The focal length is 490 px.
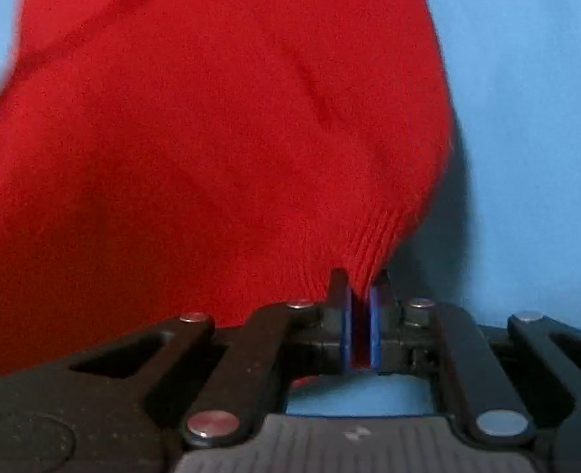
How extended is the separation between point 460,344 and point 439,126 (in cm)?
15.3

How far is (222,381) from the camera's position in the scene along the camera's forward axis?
7.4 centimetres

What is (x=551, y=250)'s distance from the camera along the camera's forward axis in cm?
18.6

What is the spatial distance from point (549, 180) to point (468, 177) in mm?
37

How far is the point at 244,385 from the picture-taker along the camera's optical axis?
0.239 feet

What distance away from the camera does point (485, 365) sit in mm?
74

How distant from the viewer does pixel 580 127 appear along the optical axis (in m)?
0.190

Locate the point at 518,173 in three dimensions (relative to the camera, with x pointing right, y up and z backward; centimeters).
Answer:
(10.1, 2.6, -19.9)

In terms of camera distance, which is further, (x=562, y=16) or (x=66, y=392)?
(x=562, y=16)

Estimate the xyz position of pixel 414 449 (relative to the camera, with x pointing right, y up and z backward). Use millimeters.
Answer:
(15, -27, -56)

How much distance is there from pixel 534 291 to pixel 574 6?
150 millimetres

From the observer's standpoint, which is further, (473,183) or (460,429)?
(473,183)

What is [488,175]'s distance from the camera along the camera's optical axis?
0.206 m

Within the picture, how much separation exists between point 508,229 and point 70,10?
392mm

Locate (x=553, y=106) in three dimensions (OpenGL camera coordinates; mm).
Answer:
(121, 59, -198)

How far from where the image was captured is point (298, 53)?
0.764 ft

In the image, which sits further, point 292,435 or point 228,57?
point 228,57

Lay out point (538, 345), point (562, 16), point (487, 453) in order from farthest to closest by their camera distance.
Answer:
1. point (562, 16)
2. point (538, 345)
3. point (487, 453)

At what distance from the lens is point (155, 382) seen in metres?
0.073

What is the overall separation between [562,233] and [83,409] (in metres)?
0.191

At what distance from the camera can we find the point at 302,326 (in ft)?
0.333

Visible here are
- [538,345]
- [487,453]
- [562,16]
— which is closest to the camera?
[487,453]
